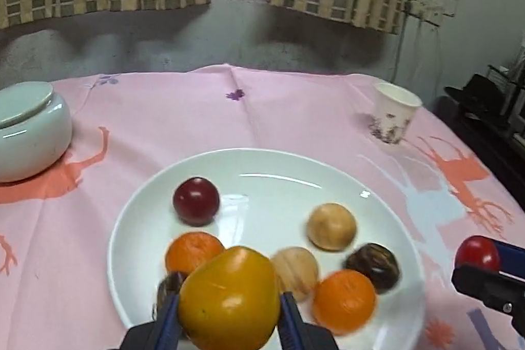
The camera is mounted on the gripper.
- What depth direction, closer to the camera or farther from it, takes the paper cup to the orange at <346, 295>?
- Closer
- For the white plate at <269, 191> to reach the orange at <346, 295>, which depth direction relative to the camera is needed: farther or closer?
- Closer
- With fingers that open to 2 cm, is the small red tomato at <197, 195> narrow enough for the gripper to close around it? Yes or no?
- No
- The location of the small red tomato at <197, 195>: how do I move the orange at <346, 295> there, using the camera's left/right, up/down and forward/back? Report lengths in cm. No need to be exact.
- Left 10 cm, then up 7 cm, then forward 6 cm
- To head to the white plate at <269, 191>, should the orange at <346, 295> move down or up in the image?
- Up
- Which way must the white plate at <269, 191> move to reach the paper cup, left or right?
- Right
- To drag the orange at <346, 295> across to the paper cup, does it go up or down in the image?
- Up
